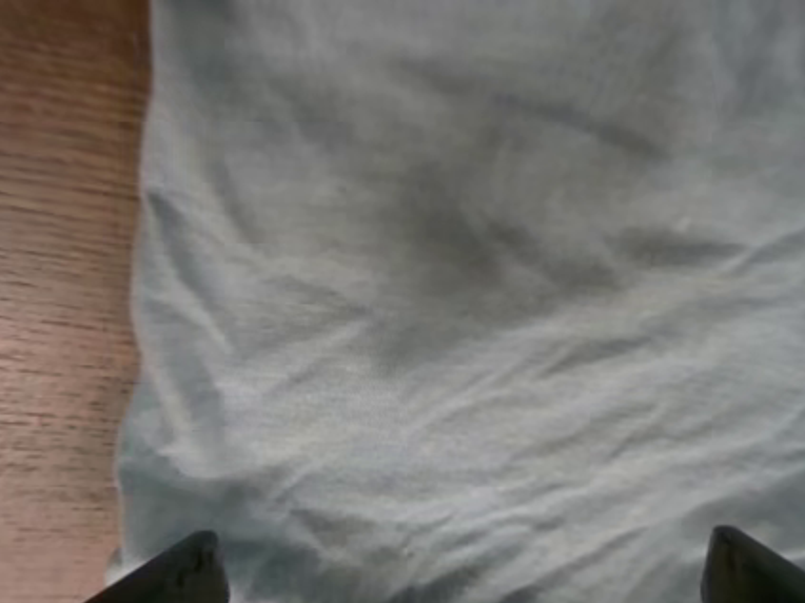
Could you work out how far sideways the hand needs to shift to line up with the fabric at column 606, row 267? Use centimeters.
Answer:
2.6 cm right, roughly.
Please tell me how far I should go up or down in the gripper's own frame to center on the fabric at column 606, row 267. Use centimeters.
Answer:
Move the gripper 3.5 cm up.
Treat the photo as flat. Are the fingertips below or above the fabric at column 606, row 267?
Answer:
In the photo, the fingertips are below the fabric at column 606, row 267.
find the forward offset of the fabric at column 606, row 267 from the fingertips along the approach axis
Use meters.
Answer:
0.038 m along the approach axis.
